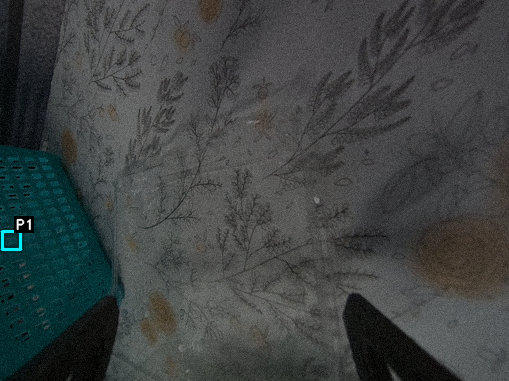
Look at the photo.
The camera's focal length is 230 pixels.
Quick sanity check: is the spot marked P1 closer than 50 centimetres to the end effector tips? Yes.
